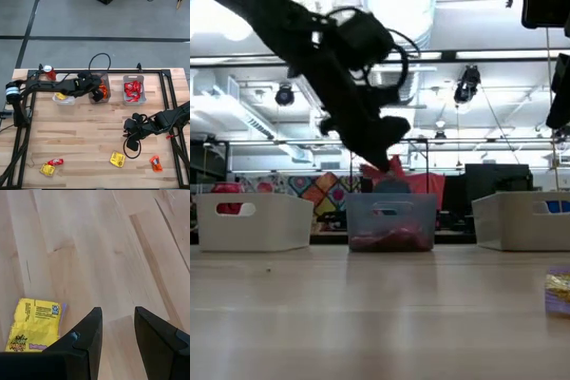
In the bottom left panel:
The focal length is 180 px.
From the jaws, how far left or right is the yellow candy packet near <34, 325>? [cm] Left 10.6 centimetres
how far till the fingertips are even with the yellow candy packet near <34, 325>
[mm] Roughly 105 millimetres
